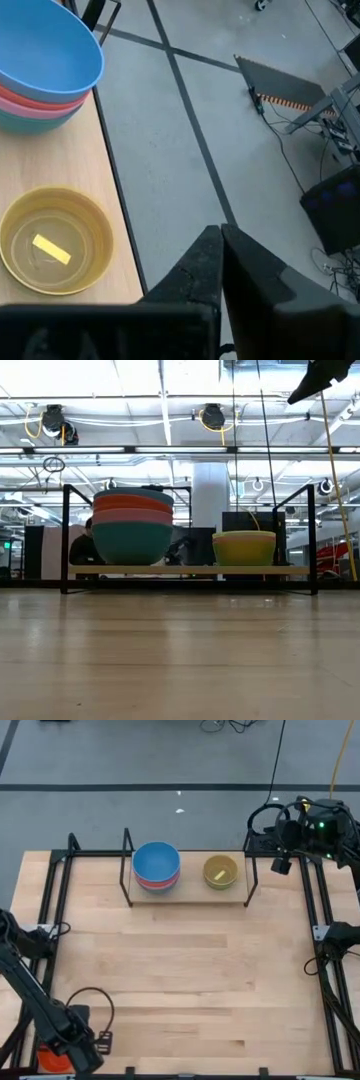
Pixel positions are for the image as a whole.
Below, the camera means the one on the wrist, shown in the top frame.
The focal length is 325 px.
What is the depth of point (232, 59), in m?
2.733
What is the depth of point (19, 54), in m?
0.398
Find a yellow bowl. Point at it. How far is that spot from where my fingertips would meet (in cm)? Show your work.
Where the fingertips would meet: at (218, 236), depth ~ 10.9 cm
Yellow bowl: at (56, 240), depth ~ 38.4 cm
Forward = object depth - fingertip depth = 38.4 - 10.9 = 27.5 cm
Right of the fingertips ~ -16.6 cm
Down from the fingertips ~ 5.2 cm
Total distance = sqrt(forward**2 + right**2 + down**2) = sqrt(27.5**2 + (-16.6)**2 + 5.2**2) = 32.5 cm
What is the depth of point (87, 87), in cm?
35.4
